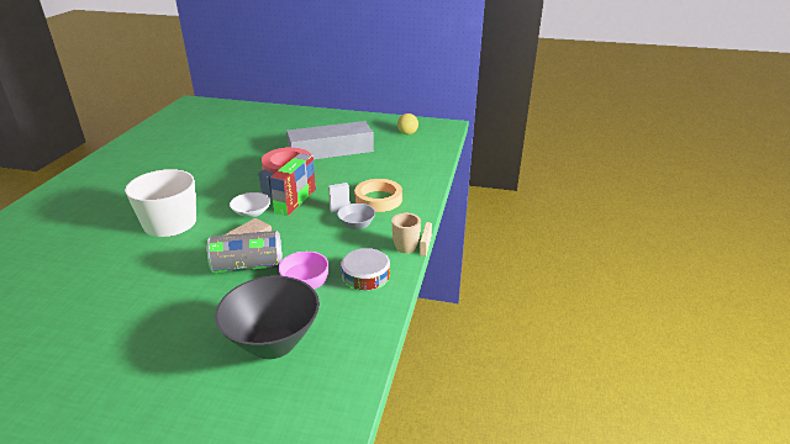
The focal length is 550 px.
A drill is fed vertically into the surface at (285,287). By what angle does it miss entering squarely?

63°

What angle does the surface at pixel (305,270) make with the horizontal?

0°

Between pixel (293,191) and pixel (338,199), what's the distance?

96 mm

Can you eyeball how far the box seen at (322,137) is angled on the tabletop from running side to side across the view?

18°

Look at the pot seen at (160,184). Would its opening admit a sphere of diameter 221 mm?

No

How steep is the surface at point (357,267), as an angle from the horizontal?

1°

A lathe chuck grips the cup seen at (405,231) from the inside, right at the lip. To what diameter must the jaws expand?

44 mm

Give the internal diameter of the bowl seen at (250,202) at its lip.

77 mm

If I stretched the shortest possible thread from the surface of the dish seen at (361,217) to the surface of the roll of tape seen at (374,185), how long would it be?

12 mm

